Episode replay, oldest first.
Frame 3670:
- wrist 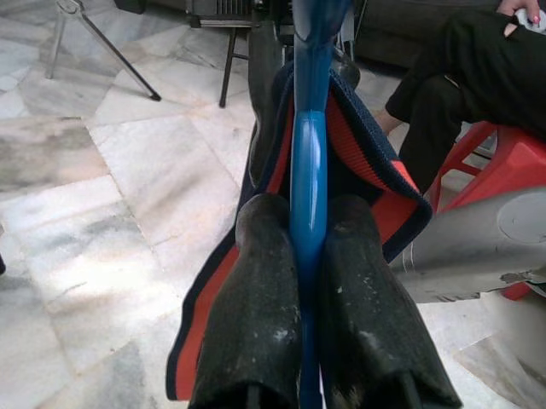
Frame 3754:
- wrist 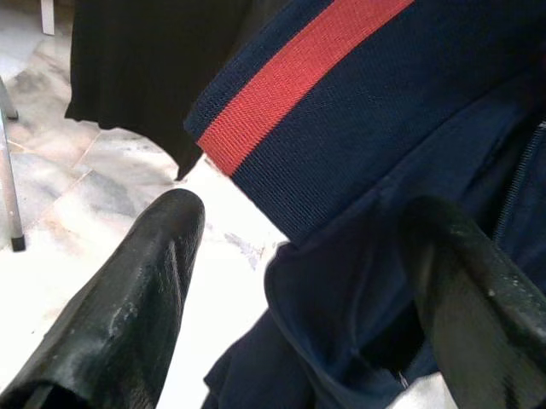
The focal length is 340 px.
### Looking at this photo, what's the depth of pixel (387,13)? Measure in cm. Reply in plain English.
That's 8.9 cm.

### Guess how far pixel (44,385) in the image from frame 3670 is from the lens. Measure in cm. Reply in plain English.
Depth: 69.3 cm.

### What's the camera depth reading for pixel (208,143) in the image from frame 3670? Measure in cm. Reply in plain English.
112.2 cm or so.

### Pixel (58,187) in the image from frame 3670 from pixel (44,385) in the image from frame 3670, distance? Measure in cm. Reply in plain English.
Best guess: 51.5 cm.

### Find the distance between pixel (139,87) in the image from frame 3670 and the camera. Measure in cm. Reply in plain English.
The camera is 120.8 cm from pixel (139,87) in the image from frame 3670.

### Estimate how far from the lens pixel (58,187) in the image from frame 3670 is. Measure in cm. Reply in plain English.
95.3 cm, roughly.

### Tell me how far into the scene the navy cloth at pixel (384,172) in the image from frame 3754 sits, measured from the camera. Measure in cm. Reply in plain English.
Depth: 9.9 cm.

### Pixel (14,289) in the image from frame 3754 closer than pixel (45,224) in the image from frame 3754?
Yes

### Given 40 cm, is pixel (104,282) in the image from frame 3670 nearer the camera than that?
No

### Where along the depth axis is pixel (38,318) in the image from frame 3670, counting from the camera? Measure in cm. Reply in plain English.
76.0 cm.

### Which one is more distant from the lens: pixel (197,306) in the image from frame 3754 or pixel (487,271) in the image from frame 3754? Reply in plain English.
Pixel (197,306) in the image from frame 3754, it's more distant.

